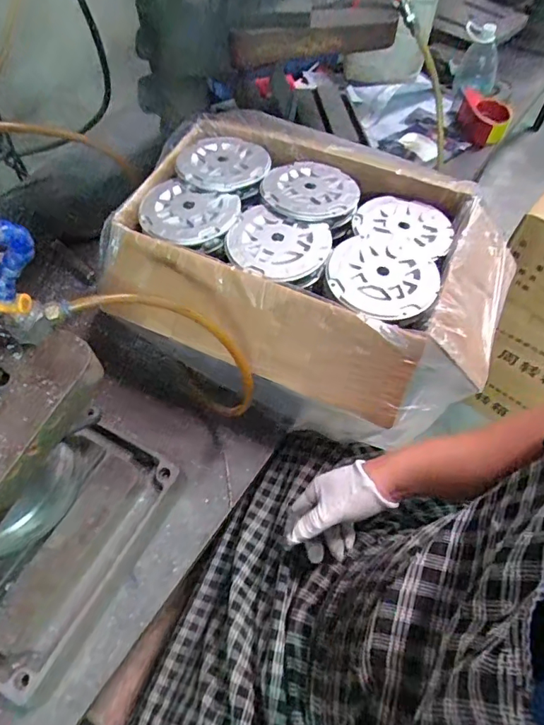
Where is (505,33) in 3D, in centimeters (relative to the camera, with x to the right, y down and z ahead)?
(60.8, -85.6, 123.1)

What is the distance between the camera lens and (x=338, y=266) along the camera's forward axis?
1.939 ft

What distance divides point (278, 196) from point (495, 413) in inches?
38.32

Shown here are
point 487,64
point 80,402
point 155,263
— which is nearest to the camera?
point 80,402

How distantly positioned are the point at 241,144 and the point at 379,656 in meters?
0.682

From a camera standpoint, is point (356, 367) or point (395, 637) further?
point (356, 367)

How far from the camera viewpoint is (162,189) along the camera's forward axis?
68.0 cm

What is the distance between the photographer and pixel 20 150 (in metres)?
0.931

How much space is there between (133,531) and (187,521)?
7.5 cm

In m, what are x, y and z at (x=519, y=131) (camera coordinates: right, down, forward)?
(0.989, -0.924, 1.889)

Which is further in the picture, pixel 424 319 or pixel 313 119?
pixel 313 119

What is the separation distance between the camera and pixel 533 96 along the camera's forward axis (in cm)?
149.6

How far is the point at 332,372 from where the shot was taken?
577 millimetres

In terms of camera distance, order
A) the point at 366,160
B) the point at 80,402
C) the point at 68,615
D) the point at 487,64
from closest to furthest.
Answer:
the point at 80,402, the point at 68,615, the point at 366,160, the point at 487,64

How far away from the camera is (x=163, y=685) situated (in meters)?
0.614

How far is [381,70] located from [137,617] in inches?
44.00

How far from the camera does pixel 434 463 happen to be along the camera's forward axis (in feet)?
1.620

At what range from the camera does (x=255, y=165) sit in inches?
27.35

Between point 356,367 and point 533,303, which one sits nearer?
point 356,367

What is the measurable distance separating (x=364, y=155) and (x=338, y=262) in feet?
0.743

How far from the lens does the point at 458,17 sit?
4.037 ft

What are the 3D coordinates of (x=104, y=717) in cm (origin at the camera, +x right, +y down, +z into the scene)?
(-27.1, 57.5, 76.6)

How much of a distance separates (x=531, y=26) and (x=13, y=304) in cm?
158.7
